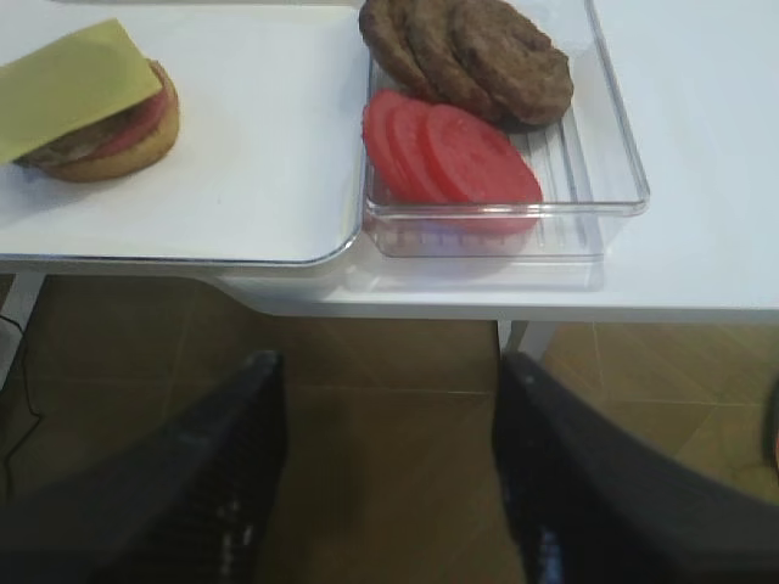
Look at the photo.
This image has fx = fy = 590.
1. Which way is the floppy yellow cheese slice from the fingertips, left or right, and how far?
left: 6.7 in
2. How far must the jaws travel forward to reach the level of the floppy yellow cheese slice?
roughly 9.9 in
